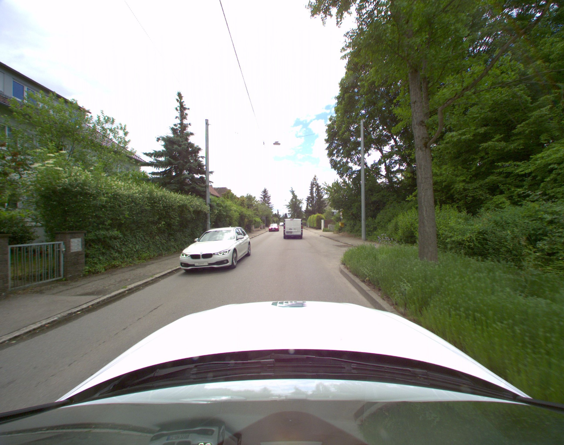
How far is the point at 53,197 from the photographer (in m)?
6.13

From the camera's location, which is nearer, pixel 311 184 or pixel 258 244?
pixel 258 244

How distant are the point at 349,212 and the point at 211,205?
13163 mm

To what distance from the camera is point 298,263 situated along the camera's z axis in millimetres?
7728

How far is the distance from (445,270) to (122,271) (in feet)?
29.1

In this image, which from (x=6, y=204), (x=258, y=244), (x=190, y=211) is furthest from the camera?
(x=258, y=244)

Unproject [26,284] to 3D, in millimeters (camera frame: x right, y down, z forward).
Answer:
(-6870, 1648, 5590)

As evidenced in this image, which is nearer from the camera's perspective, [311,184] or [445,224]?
[445,224]

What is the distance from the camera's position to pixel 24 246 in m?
4.95

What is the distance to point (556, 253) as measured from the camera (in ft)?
16.6

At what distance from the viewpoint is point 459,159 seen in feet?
37.6

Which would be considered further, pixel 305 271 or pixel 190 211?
pixel 190 211

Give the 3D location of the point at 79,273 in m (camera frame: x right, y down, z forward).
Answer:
(-6.03, 1.49, 6.15)

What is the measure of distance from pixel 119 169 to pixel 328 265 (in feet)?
32.1

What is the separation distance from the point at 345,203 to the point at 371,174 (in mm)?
3823

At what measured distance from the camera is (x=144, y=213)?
347 inches

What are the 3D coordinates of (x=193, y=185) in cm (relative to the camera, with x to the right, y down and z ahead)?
(-766, -296, 1743)

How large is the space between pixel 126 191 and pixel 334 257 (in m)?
8.52

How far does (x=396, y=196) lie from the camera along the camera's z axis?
1671 cm

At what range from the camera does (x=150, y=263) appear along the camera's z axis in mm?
8320

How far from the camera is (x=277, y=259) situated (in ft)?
28.4

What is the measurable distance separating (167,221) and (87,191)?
4.40 metres

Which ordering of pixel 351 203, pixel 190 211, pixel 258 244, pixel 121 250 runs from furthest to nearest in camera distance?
pixel 351 203 → pixel 258 244 → pixel 190 211 → pixel 121 250
